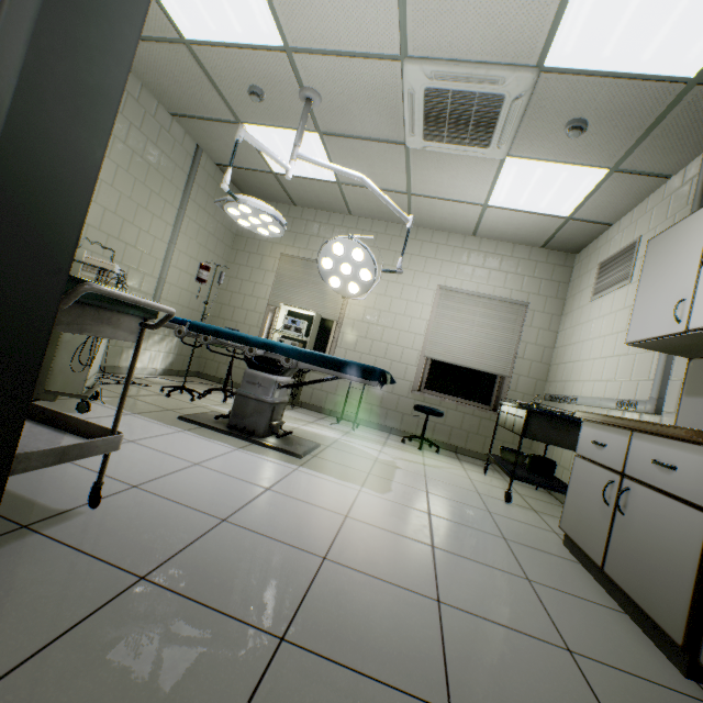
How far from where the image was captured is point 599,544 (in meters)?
2.02

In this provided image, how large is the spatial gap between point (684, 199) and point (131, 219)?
5598 mm

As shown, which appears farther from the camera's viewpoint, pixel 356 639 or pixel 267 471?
pixel 267 471

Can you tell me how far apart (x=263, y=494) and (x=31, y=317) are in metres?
1.49

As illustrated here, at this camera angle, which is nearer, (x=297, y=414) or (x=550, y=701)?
(x=550, y=701)

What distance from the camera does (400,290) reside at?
18.5 feet

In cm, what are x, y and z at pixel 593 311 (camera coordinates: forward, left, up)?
(418, -288, 48)

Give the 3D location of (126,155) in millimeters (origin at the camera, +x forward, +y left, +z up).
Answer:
(3943, 2520, 2200)

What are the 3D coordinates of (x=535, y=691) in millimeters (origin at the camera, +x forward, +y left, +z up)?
(1104, -578, -1067)

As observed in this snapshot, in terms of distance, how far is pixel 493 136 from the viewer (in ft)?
10.6

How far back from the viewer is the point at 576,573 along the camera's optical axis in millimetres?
2061

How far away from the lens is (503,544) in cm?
222

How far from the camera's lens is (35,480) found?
1.56m

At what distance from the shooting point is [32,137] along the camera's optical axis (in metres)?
0.80

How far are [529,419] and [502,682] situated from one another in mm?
2440

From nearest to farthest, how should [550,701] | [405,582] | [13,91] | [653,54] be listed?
1. [13,91]
2. [550,701]
3. [405,582]
4. [653,54]

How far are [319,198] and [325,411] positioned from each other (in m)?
3.38

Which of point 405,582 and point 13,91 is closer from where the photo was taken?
point 13,91

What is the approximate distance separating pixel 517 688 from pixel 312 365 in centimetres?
217

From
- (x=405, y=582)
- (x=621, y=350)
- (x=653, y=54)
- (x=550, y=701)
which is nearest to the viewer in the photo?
(x=550, y=701)

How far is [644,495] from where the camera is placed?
1.76 m

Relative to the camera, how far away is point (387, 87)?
10.1 ft

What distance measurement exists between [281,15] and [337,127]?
118 cm
